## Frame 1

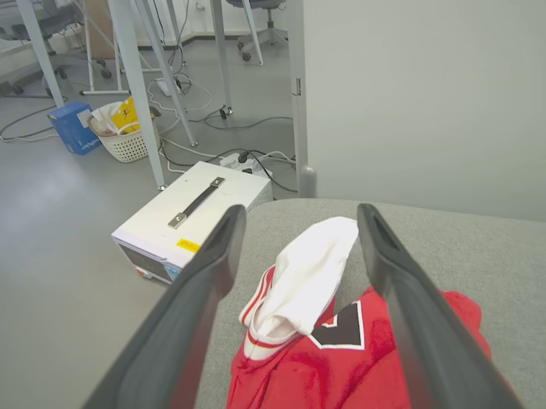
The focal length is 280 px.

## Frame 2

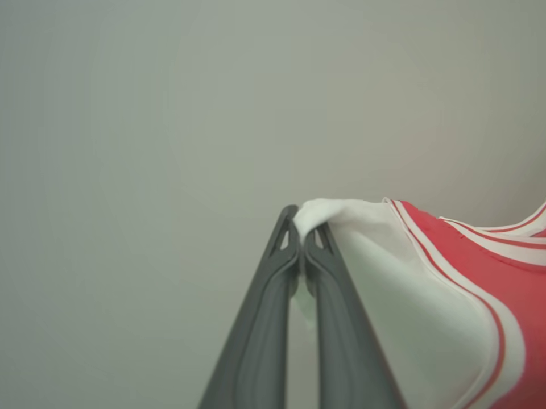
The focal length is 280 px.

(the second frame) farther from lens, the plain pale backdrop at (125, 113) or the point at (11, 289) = point at (11, 289)
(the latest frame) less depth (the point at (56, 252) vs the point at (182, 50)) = point at (182, 50)
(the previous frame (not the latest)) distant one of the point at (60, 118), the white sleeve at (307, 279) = point at (60, 118)
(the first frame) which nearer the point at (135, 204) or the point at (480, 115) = point at (480, 115)
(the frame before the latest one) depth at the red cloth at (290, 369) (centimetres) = 18.4
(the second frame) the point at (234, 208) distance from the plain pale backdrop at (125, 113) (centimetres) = 16.5
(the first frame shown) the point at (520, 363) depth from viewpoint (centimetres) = 21.9
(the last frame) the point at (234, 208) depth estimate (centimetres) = 35.9
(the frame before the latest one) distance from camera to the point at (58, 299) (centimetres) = 79.0
